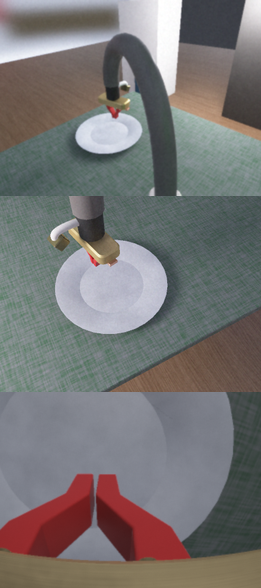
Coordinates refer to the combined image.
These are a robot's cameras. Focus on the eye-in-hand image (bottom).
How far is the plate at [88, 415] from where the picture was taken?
15.6 cm

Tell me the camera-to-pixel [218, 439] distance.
16.0 cm

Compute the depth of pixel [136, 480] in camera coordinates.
18.8 cm

